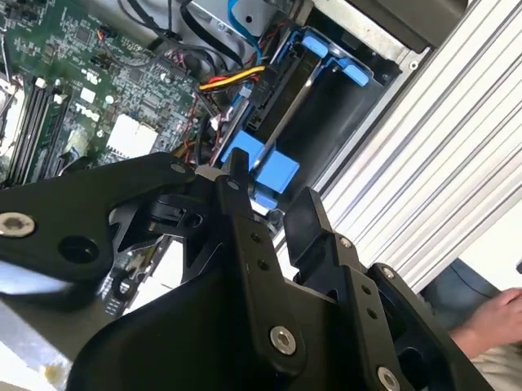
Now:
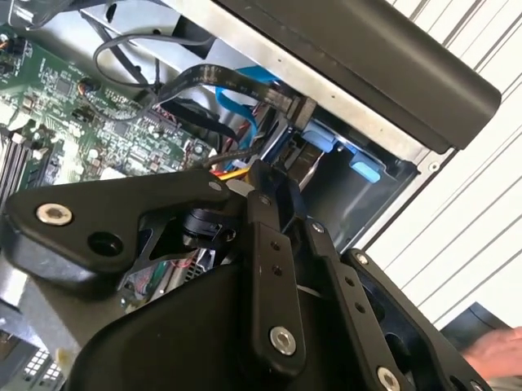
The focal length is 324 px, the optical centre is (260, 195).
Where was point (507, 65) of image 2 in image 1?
[488, 17]
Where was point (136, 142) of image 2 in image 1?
[149, 89]
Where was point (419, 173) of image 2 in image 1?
[401, 71]
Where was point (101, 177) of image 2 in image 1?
[115, 123]
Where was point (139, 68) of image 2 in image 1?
[152, 18]
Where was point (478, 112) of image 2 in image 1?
[447, 11]
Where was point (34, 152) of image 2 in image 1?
[55, 96]
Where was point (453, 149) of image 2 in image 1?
[429, 48]
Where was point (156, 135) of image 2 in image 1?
[167, 81]
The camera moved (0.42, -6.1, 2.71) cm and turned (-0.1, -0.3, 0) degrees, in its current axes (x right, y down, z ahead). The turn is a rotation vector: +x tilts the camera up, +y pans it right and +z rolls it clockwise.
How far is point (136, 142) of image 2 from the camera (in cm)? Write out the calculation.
Same point in image 1: (149, 89)
Lens distortion: small
Without the rotation = (149, 89) rotated by (0.1, 0.3, 0) degrees = (151, 89)
Shift in y = 89 − 142 = -53 px
Pixels from centre = 89 − 195 = -106 px
Depth = (focal length × move down − pixels from centre × move ahead) ÷ shift = (324 × (-6.1) − (-106) × 2.71) ÷ (-53) = (-1976.4 − (-287.26)) ÷ (-53) = -1689.14 ÷ (-53) = 31.9 cm
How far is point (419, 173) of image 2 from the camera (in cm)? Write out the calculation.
Same point in image 1: (401, 71)
Lens distortion: small
Without the rotation = (401, 71) rotated by (0.1, 0.3, 0) degrees = (403, 70)
Shift in y = 70 − 173 = -103 px
Pixels from centre = 70 − 195 = -125 px
Depth = (focal length × move down − pixels from centre × move ahead) ÷ shift = (324 × (-6.1) − (-125) × 2.71) ÷ (-103) = (-1976.4 − (-338.75)) ÷ (-103) = -1637.65 ÷ (-103) = 15.9 cm
